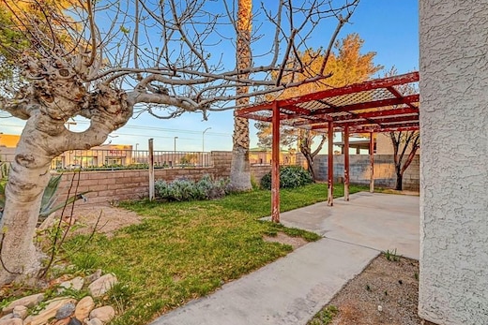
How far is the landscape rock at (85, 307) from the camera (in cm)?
219.5
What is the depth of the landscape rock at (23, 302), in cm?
218.3
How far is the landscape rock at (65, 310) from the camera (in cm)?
214.5
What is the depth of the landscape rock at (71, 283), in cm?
258.2
